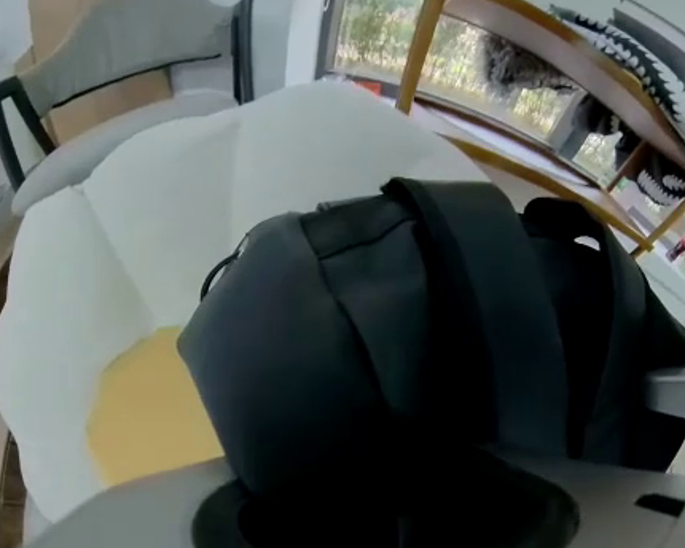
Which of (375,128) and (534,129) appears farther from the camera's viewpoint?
(534,129)

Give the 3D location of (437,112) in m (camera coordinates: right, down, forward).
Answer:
(0.213, -0.406, 0.521)

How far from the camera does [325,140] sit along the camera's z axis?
301 mm

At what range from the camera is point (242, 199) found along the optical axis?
31.8 centimetres

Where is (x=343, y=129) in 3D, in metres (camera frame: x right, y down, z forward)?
(-0.003, -0.188, 0.301)

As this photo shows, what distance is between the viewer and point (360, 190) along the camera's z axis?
299 millimetres

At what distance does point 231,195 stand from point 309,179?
0.350 feet

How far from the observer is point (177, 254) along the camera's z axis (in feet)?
1.06

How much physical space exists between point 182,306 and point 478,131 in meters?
0.73

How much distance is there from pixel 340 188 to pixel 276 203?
3.28 inches

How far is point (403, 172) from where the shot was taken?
295 mm

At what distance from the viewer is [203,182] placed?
30.5cm

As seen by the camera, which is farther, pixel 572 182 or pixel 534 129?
pixel 534 129

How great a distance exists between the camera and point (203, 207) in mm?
315

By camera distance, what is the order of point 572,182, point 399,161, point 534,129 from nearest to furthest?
point 399,161 < point 572,182 < point 534,129

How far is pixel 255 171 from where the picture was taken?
12.17 inches

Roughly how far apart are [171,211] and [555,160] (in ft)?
2.96

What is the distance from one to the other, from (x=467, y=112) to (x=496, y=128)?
3.54 inches

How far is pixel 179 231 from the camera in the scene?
31.6 cm

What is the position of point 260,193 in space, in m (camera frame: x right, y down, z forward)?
(-0.107, -0.106, 0.314)

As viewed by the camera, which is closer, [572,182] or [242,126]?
[242,126]

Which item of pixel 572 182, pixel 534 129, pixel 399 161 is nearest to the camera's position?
pixel 399 161

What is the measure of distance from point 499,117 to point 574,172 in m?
0.28
